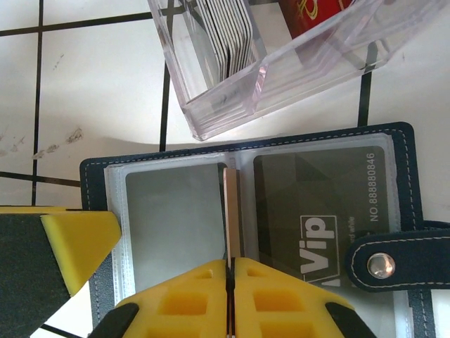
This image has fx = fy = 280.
Question: With pixel rows counted downward from the top edge, which has the smaller row number, the red card at (317, 14) or the black card at (317, 205)?
Options: the red card | the black card
Answer: the red card

Question: If x were measured leftward from the right edge, which of the red card at (317, 14) and the image centre would have the higher x, the centre or the object?
Options: the object | the centre
Answer: the centre

Question: If the robot must leave behind whichever item appears nearer the top of the photo, which of the black card at (317, 205) or the red card at (317, 14) does it take?
Options: the red card | the black card
Answer: the black card

